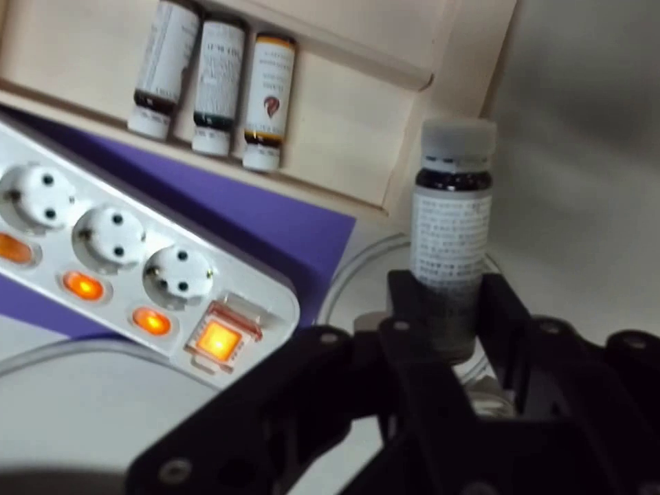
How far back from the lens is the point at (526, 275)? Somewhere near 370 millimetres.
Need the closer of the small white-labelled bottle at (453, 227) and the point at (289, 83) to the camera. Closer: the small white-labelled bottle at (453, 227)
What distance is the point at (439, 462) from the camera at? Maybe 73 millimetres.
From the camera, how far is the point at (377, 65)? About 308 millimetres.
